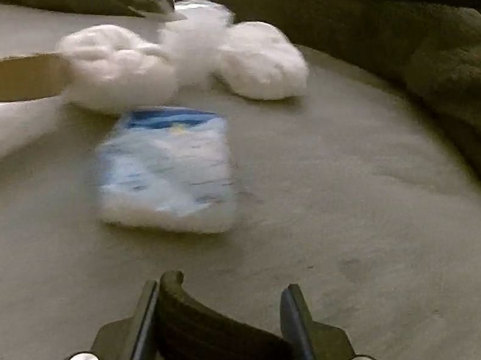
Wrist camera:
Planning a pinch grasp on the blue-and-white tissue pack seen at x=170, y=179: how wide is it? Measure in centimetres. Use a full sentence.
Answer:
To fit around the blue-and-white tissue pack seen at x=170, y=179, the fingers should spread 5.9 centimetres.
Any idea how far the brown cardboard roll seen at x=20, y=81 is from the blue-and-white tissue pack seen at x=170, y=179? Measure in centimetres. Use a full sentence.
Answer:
The 3D distance between the brown cardboard roll seen at x=20, y=81 and the blue-and-white tissue pack seen at x=170, y=179 comes to 7.9 centimetres.
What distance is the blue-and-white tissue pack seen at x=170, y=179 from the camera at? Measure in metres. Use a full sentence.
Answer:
The blue-and-white tissue pack seen at x=170, y=179 appears at a camera distance of 0.153 metres.
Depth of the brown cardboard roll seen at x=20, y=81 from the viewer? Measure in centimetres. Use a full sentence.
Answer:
Measured from the camera, the brown cardboard roll seen at x=20, y=81 is 13.9 centimetres away.
